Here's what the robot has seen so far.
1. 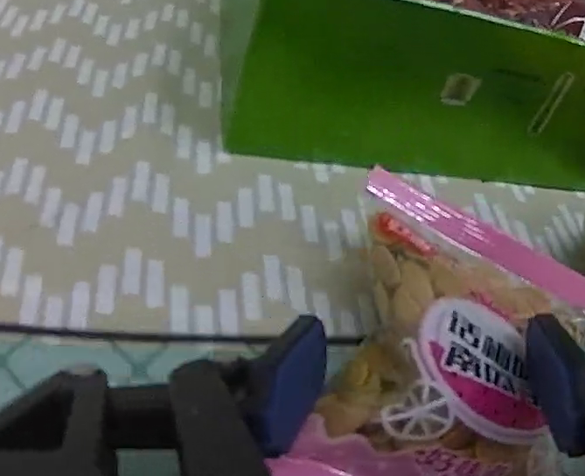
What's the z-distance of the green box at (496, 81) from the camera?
The depth is 8.2 in.
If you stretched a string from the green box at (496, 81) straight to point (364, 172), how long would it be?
It's about 2.3 in.
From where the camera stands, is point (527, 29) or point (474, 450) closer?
Pretty sure it's point (474, 450).
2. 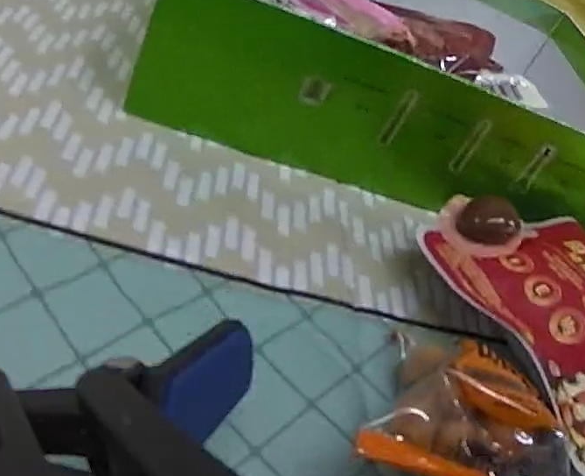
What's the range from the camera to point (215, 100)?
About 10.4 in from the camera.
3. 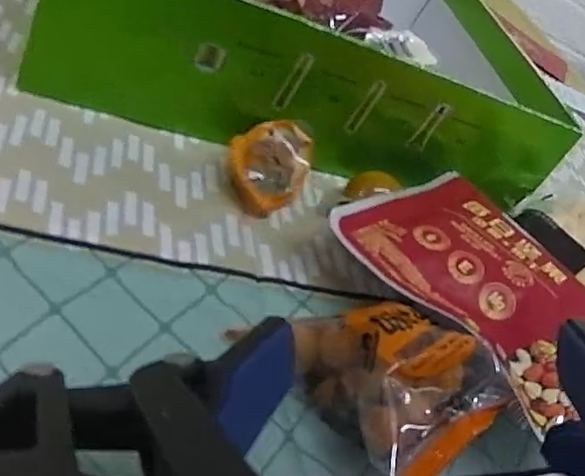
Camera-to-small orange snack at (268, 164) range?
The small orange snack at (268, 164) sits about 10.3 in away.
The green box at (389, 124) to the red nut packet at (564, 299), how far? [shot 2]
Best guess: 4.1 in.
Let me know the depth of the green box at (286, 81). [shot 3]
Close to 10.5 in.
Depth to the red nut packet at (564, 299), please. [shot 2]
Maybe 9.2 in.
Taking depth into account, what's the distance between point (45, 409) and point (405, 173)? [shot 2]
I'd say 8.7 in.
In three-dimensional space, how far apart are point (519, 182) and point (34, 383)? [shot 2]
The distance is about 9.0 in.
